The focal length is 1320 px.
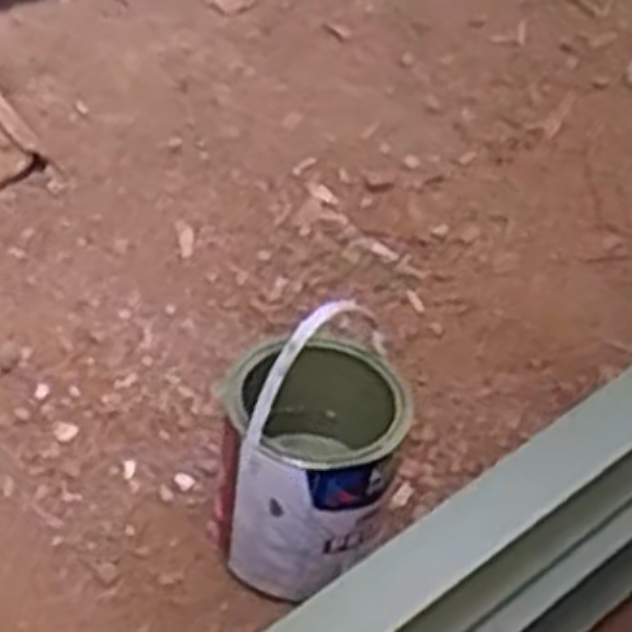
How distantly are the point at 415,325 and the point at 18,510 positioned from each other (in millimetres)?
506

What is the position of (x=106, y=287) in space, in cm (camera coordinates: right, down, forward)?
(-24.0, -3.2, 152.4)

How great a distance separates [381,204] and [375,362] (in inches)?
19.80

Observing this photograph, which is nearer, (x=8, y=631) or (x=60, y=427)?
(x=8, y=631)

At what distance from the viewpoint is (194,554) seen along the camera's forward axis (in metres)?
1.270

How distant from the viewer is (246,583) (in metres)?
1.246

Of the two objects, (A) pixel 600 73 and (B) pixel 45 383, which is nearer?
(B) pixel 45 383

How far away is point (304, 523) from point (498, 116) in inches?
34.88

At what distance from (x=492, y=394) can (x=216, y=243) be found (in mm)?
381

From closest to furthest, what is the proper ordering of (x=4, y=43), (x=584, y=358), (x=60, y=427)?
(x=60, y=427), (x=584, y=358), (x=4, y=43)

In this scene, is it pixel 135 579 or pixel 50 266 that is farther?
pixel 50 266

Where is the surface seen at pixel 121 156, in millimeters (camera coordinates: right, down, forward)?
(-240, -196, 1657)

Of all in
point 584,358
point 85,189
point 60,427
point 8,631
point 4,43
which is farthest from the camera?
point 4,43

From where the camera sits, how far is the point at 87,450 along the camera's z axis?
1.346 metres

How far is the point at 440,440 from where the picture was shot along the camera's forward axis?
4.567 ft

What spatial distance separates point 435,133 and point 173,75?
0.358 metres

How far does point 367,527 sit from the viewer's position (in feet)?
3.952

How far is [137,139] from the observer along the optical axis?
1695 mm

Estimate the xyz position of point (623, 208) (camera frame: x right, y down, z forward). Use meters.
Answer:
(0.398, -0.138, 1.732)

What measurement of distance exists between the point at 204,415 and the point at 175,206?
1.171 ft

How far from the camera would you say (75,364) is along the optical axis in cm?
143.6

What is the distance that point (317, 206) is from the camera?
1658 mm

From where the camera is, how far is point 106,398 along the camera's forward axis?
1405 millimetres
